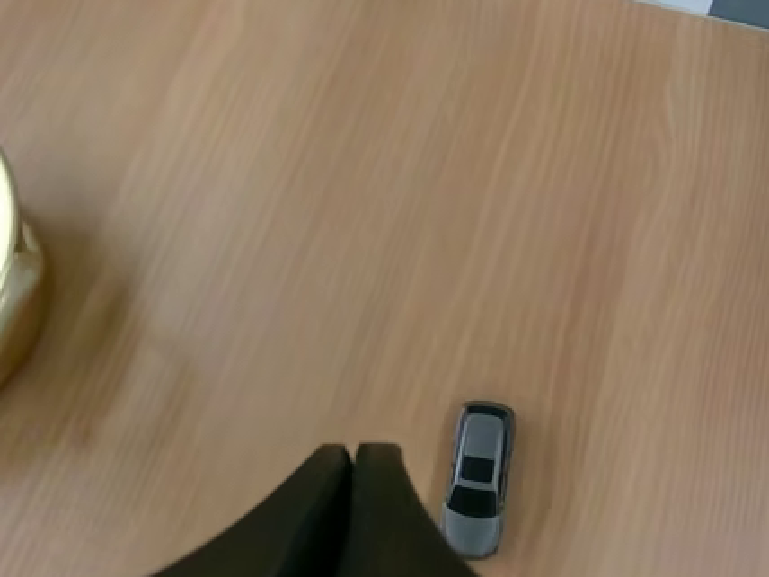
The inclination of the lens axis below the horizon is 70°.
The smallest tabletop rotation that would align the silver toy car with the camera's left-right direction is 80°.
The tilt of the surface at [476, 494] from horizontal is 19°.
